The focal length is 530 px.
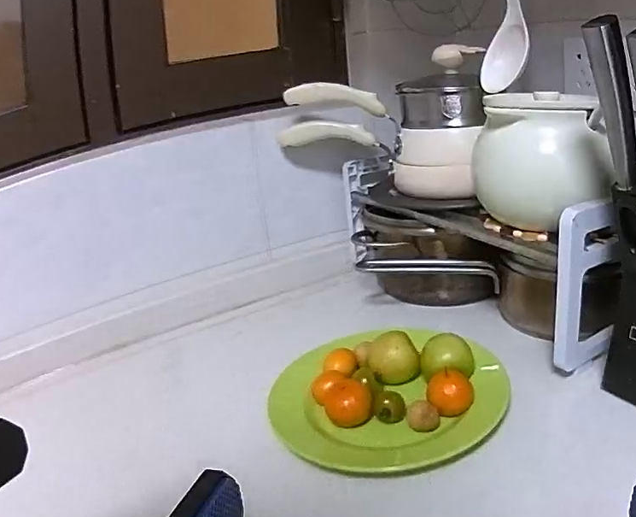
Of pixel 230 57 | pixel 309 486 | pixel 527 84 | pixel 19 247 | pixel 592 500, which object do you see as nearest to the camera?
pixel 592 500

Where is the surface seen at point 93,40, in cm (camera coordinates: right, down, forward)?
(-31.7, -29.6, 62.8)

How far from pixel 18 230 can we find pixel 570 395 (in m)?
0.655

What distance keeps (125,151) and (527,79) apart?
1.746ft

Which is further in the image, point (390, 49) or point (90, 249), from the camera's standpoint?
point (390, 49)

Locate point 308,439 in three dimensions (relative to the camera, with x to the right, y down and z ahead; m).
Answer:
(-0.011, 0.147, 0.415)

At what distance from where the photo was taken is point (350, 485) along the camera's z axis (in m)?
0.372

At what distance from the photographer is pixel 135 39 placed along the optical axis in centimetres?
65.2

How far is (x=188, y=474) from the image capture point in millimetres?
413

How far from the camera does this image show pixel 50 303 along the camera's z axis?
2.068 feet

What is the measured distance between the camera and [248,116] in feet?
2.318

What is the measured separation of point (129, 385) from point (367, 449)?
0.311 m

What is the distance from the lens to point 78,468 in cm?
43.7

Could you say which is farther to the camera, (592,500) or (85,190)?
(85,190)

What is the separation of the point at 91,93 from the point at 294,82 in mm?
299

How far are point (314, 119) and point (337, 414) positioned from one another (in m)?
0.437

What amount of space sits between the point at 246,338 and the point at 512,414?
33.8cm

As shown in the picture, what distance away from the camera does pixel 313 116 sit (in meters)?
0.723

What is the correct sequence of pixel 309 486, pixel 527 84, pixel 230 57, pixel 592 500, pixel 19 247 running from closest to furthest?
1. pixel 592 500
2. pixel 309 486
3. pixel 19 247
4. pixel 527 84
5. pixel 230 57

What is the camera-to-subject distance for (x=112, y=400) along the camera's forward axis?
0.545 metres

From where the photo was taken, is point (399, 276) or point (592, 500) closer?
point (592, 500)

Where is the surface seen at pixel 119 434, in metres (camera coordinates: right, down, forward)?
(-0.206, 0.166, 0.482)

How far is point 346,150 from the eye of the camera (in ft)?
2.470
